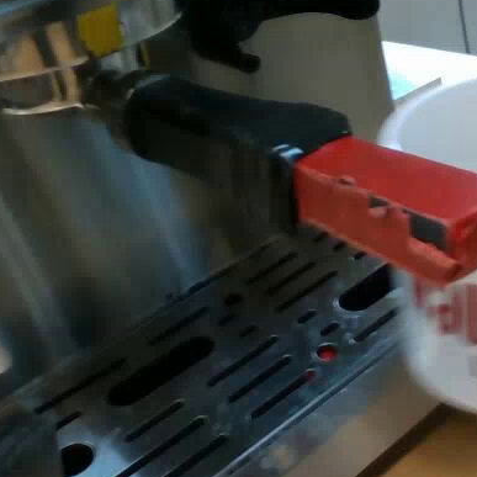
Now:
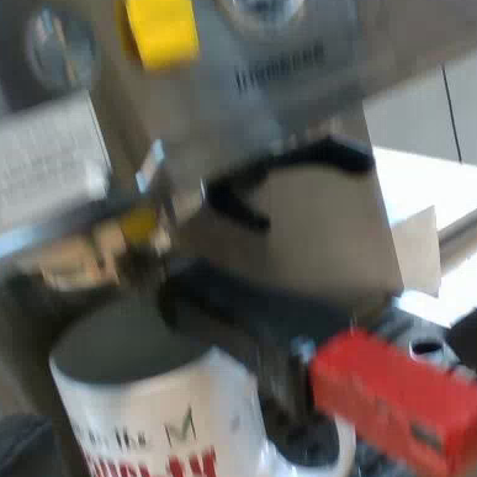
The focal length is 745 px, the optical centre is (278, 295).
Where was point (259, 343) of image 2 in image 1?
[238, 153]
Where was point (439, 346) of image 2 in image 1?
hidden
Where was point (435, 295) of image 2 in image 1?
hidden
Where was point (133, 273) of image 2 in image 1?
[99, 95]
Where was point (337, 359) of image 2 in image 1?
[328, 164]
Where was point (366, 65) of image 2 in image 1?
out of view
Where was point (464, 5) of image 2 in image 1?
out of view
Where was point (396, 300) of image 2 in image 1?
hidden
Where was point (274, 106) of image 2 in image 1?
out of view
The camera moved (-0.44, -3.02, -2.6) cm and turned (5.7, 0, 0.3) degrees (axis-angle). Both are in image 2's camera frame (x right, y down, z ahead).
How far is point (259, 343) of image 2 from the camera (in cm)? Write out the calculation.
Match in image 1: (238, 153)
Lens distortion: small
With the camera's turn undone = (238, 153) rotated by (-5.7, 0, -0.3) degrees = (238, 229)
Shift in y = 229 - 343 = -114 px
Pixels from centre = 229 - 295 = -66 px
Depth = (focal length * move down - pixels from centre * move ahead) / shift = (745 * (-3.02) - (-66) * (-2.6)) / (-114) = (-2249.9 - 171.6) / (-114) = -2421.5 / (-114) = 21.2 cm
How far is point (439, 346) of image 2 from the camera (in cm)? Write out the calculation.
Match in image 1: hidden, so can't triangulate
Depth by eye ≈ 43.6 cm
